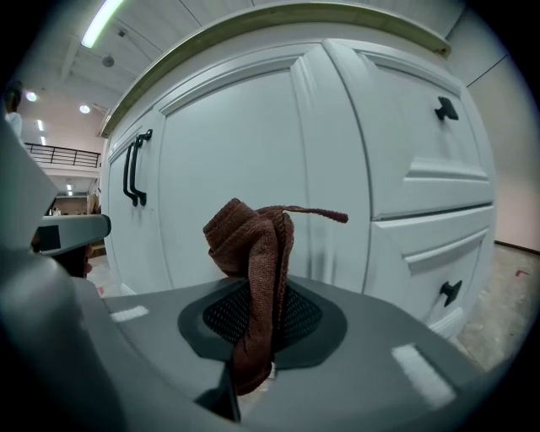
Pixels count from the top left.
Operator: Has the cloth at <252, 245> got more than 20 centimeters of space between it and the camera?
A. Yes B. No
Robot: B
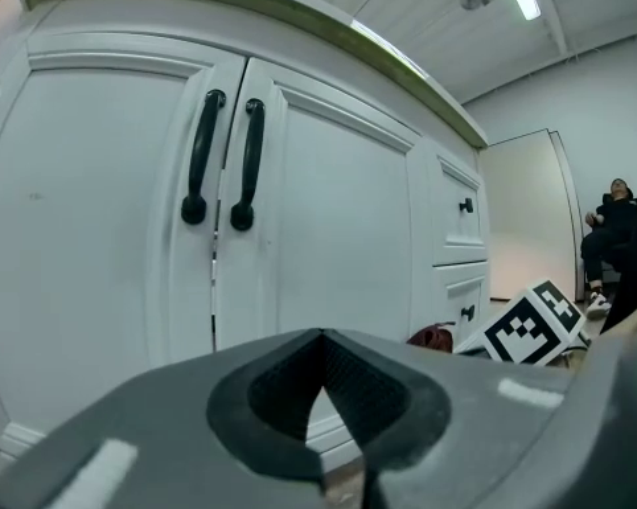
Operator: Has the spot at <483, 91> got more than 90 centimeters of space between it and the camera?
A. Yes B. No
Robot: A
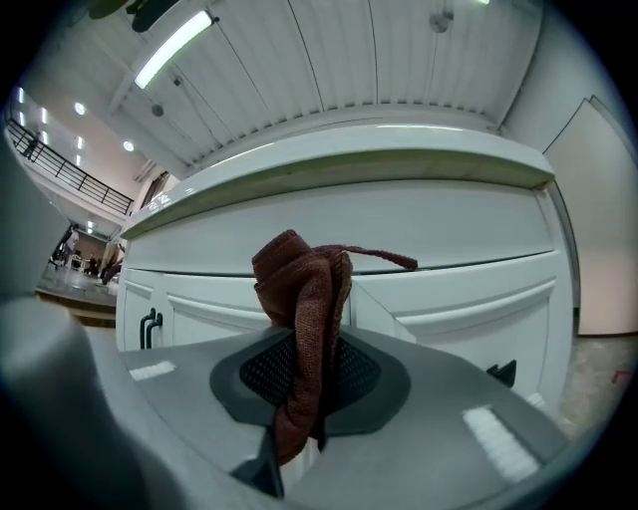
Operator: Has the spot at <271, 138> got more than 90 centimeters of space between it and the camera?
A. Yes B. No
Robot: A
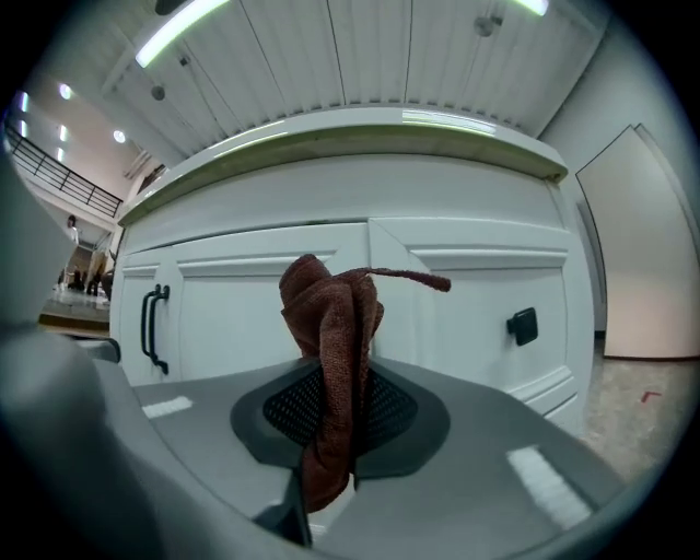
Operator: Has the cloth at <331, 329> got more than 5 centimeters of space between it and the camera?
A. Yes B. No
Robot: A
